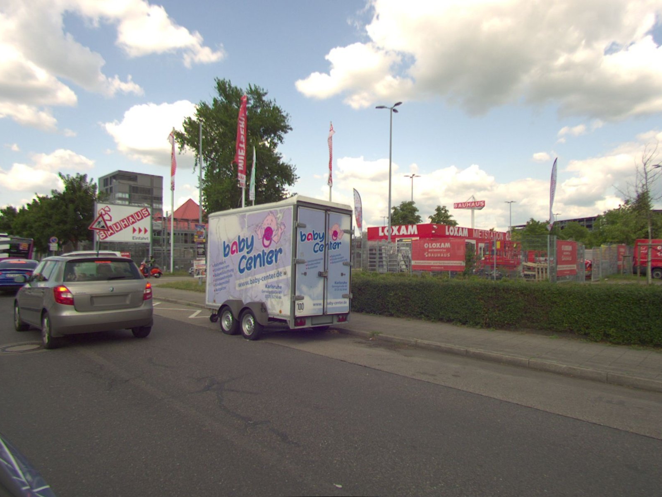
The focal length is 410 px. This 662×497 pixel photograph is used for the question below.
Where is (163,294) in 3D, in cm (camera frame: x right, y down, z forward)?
(-286, 77, 709)

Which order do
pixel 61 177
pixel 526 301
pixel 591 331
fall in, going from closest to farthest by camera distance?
pixel 591 331 → pixel 526 301 → pixel 61 177

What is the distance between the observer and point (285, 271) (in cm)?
744

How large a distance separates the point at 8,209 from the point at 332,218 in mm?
74010

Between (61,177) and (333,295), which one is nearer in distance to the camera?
(333,295)

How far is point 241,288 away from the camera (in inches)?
331

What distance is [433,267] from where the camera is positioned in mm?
23302

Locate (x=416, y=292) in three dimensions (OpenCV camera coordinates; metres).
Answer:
(2.08, 1.04, 9.97)

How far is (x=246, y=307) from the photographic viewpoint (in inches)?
309

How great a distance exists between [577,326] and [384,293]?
4402mm

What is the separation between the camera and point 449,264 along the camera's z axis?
74.2 feet

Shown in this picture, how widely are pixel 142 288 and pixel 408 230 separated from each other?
2587cm

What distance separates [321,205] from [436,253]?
1649cm

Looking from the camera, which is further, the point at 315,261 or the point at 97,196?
the point at 97,196

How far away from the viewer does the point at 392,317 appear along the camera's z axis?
10622 millimetres

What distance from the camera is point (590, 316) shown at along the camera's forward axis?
7.43 metres

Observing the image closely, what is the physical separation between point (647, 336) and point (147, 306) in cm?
824

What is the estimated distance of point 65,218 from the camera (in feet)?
138

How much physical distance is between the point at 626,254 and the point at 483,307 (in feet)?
81.6

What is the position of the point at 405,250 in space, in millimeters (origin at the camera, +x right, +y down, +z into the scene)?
(4881, 113, 27036)

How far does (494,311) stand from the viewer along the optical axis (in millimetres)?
8621

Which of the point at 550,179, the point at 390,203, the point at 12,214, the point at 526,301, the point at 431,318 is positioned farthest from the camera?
the point at 12,214

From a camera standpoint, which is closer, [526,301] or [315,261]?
[315,261]
